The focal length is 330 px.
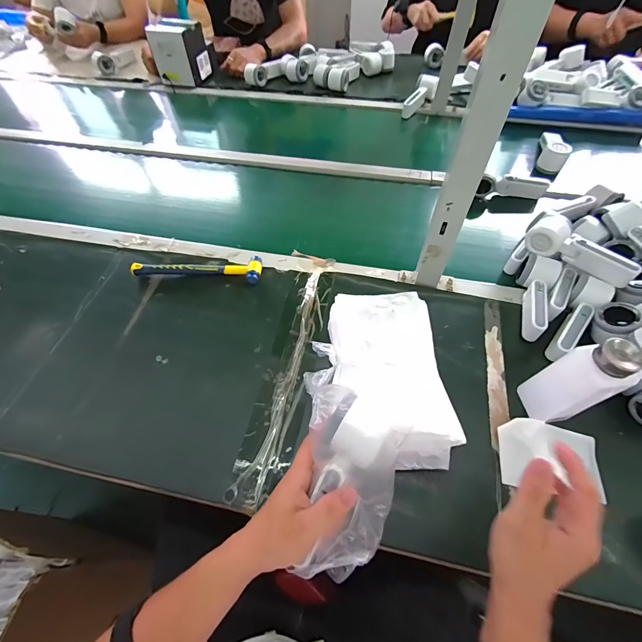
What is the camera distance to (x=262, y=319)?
58.7cm

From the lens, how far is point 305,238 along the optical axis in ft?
2.30

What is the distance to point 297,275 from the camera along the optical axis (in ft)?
2.09

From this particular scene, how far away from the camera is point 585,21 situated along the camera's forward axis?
1.13 metres

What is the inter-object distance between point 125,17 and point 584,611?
2433 mm

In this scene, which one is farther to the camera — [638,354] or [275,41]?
[275,41]

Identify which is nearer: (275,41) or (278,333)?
(278,333)

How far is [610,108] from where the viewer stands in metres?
0.87

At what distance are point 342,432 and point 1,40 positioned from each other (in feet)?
6.49

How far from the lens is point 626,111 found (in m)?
0.86

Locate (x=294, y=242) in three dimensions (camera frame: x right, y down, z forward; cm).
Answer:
(-5.5, -16.4, 69.5)

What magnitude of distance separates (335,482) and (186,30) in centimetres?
128.6

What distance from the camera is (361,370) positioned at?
1.542 feet

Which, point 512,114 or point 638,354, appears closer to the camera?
point 638,354

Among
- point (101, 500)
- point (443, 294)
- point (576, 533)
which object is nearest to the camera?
point (576, 533)

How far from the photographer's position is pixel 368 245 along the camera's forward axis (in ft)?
2.35

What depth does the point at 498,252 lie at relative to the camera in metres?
0.68

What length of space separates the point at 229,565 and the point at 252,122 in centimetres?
159.8

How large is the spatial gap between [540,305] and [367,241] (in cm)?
34.6

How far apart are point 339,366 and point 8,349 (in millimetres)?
585

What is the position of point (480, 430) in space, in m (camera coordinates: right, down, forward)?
(0.227, 0.155, 0.472)

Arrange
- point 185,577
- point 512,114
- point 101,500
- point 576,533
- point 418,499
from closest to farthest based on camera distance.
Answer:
1. point 576,533
2. point 185,577
3. point 418,499
4. point 512,114
5. point 101,500

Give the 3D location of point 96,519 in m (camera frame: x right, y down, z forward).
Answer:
(-0.725, 0.642, 1.075)
